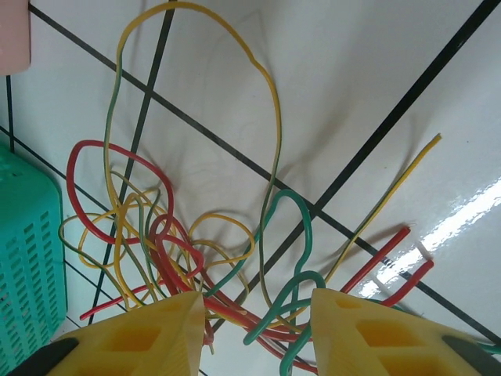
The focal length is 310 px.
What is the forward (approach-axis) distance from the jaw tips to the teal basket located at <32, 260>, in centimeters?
11 cm

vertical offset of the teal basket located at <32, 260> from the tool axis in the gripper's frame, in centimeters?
7 cm down

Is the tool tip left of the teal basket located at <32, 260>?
No

